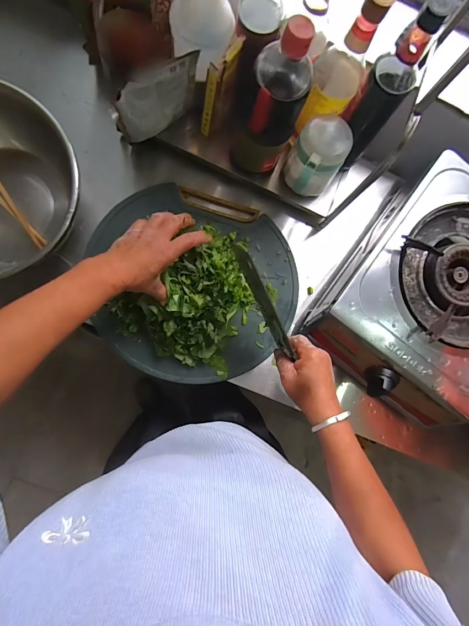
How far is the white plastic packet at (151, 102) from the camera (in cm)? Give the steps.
Endpoints: (115, 123), (199, 56)
Physical size: about 15.8 cm
Size in the image = sqrt((199 - 115)^2 + (123 - 56)^2) = 107 px
Focal length: about 330 px
Depth = focal length * physical size / size in the image = 330 * 15.8 / 107 = 48.7 cm
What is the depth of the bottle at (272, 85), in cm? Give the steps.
Endpoints: (299, 15), (255, 174)
Physical size: about 23.3 cm
Size in the image = sqrt((299 - 255)^2 + (174 - 15)^2) = 165 px
Depth = focal length * physical size / size in the image = 330 * 23.3 / 165 = 46.6 cm
